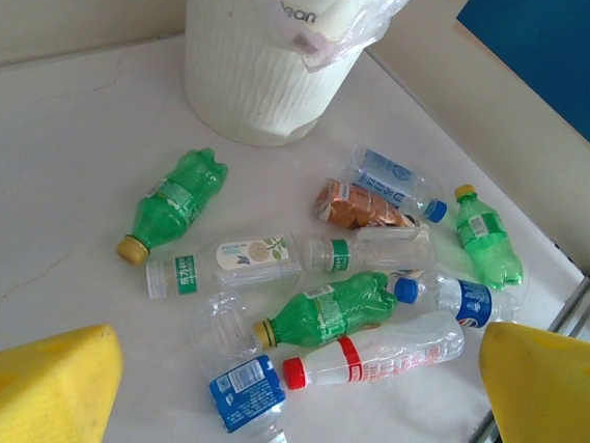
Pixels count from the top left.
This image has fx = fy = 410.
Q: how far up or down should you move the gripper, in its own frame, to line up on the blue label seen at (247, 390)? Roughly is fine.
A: Down 242 mm.
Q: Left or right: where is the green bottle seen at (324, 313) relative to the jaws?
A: Right.
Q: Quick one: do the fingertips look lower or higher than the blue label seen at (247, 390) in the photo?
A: Higher.
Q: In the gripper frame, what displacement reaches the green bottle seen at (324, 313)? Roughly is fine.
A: Right 29 mm; down 227 mm; forward 262 mm.
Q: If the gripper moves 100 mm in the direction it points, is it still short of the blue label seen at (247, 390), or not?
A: Yep.
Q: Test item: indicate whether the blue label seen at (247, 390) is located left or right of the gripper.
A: Left.
